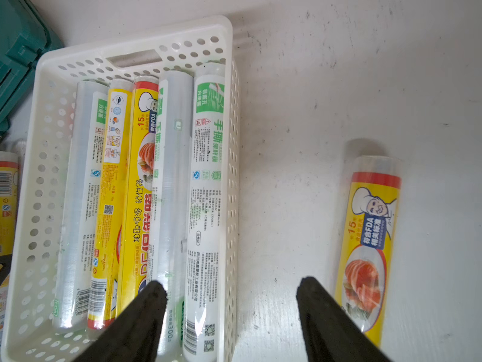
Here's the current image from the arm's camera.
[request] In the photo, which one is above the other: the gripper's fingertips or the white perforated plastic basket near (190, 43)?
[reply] the white perforated plastic basket near (190, 43)
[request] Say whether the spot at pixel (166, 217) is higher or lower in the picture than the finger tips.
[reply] higher
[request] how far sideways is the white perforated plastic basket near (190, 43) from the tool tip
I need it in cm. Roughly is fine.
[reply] 4 centimetres left
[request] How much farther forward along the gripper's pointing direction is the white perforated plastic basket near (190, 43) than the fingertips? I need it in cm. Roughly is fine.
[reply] 19 centimetres
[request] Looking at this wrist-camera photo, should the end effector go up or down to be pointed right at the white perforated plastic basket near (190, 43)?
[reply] up
